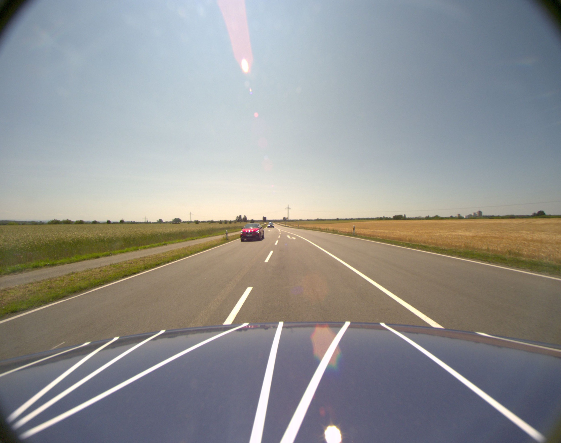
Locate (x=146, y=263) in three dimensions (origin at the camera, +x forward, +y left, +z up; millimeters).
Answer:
(8781, 6039, -1778)

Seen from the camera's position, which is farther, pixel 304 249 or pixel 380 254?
pixel 304 249

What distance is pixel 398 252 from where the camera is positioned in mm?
9349

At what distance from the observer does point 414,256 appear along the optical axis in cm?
840

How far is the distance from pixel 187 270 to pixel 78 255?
29.4ft

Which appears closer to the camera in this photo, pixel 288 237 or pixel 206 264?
pixel 206 264

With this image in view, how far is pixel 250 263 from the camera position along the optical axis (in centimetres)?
828

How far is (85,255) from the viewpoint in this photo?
459 inches

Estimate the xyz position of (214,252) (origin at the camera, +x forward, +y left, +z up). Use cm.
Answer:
(1207, 409, -173)

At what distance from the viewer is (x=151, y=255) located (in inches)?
479

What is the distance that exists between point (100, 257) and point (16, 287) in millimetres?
5086

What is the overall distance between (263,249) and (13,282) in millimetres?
9822

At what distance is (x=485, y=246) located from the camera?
14.7m

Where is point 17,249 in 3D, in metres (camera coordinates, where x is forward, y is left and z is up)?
(9.01, 12.07, -1.17)

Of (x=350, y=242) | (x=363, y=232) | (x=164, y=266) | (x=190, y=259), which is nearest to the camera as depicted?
(x=164, y=266)

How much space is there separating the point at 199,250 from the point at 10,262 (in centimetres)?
777

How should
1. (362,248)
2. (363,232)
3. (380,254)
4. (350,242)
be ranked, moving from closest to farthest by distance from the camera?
(380,254) → (362,248) → (350,242) → (363,232)

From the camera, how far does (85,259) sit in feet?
34.0

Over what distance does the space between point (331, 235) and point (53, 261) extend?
67.0 feet

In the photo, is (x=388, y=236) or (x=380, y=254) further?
(x=388, y=236)

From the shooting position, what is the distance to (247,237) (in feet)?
55.8

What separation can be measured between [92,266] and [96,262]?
4.26 ft

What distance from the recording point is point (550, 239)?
721 inches
